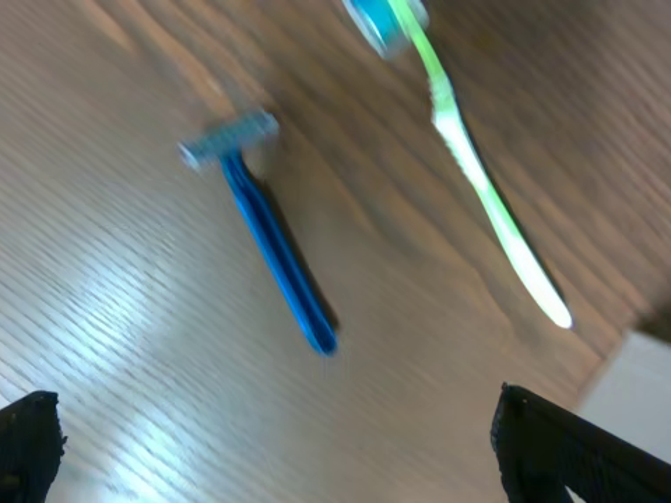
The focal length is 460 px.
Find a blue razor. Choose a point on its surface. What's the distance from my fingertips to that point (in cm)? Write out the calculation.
Where the fingertips would meet: at (264, 413), depth ≈ 9.5 cm
Blue razor: at (222, 144), depth ≈ 20.0 cm
Ahead = object depth − fingertip depth = 20.0 − 9.5 = 10.5 cm
Right of the fingertips ≈ -1.9 cm
Down from the fingertips ≈ -8.1 cm
Straight-line distance = √(ahead² + right² + down²) = √(10.5² + (-1.9)² + (-8.1)²) = 13.4 cm
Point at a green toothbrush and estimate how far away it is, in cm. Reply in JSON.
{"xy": [523, 266], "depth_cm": 21.6}
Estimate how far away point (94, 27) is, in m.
0.196
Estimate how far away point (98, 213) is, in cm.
21.0
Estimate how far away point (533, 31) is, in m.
0.200
